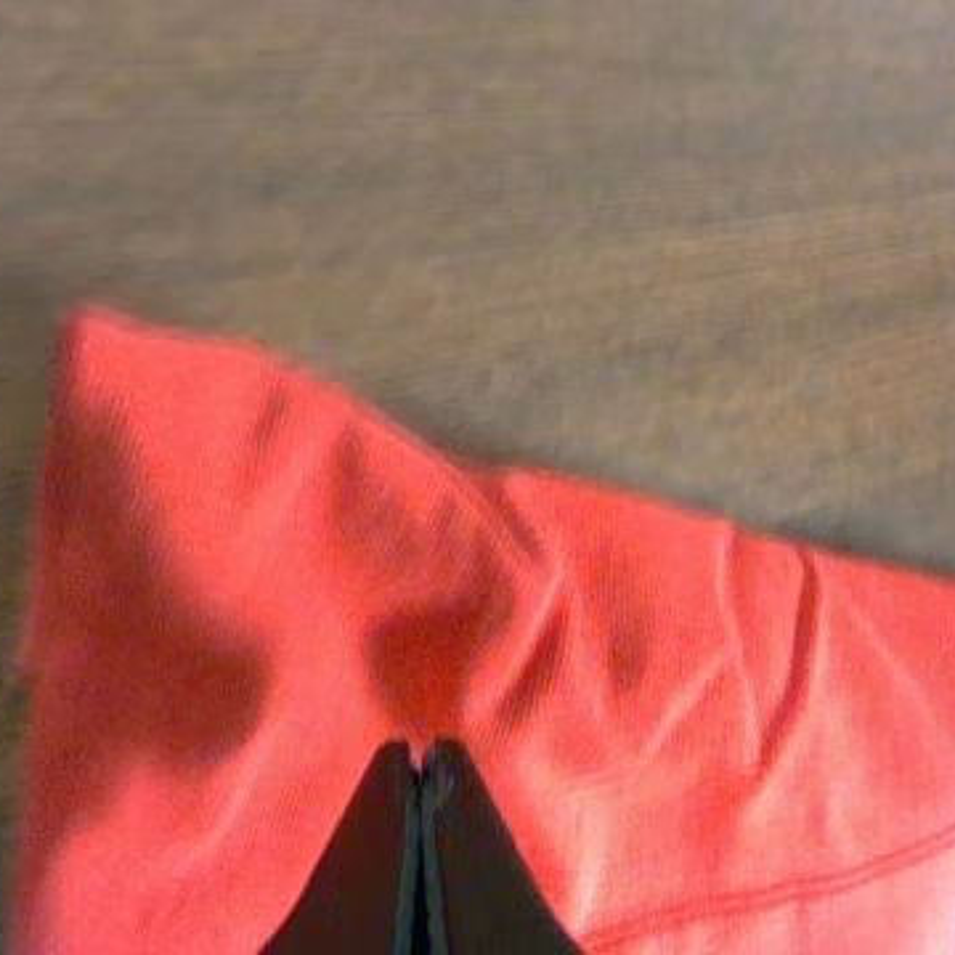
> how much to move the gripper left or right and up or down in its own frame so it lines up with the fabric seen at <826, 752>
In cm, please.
right 7.4 centimetres, down 4.2 centimetres
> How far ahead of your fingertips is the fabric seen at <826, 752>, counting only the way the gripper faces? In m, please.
0.049 metres
